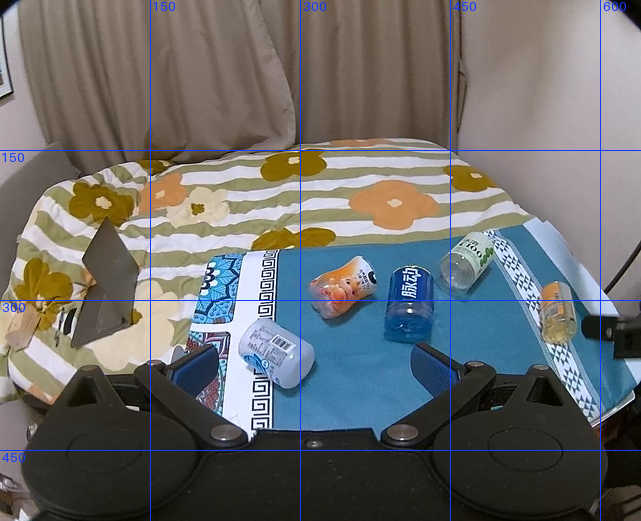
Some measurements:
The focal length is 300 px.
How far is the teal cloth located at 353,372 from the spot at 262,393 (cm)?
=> 11.5 centimetres.
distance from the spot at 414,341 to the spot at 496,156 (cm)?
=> 115.6 centimetres.
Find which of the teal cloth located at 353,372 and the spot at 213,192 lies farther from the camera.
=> The spot at 213,192.
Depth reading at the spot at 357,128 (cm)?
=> 138.9 centimetres.
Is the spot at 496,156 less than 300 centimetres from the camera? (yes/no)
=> Yes.
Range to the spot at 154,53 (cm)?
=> 94.4 centimetres.
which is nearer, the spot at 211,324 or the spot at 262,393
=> The spot at 262,393.
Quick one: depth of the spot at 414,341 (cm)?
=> 37.2 centimetres.
